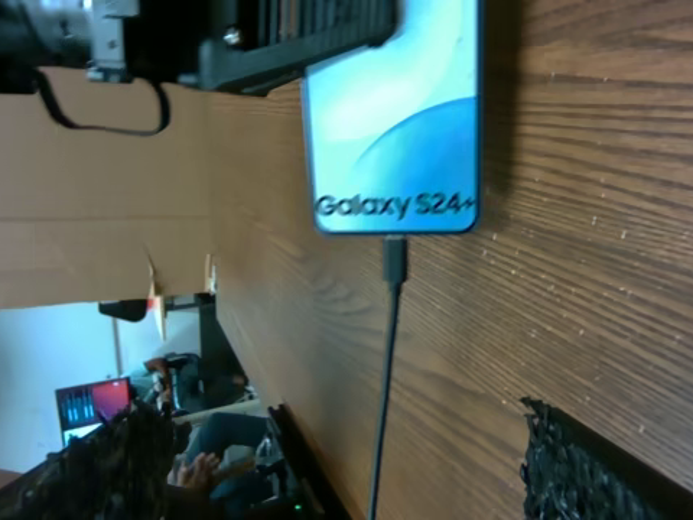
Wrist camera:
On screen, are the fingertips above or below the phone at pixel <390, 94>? below
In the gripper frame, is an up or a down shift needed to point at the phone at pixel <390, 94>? up
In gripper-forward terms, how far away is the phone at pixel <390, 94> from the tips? ~136 mm
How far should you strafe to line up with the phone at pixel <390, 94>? right by 14 mm
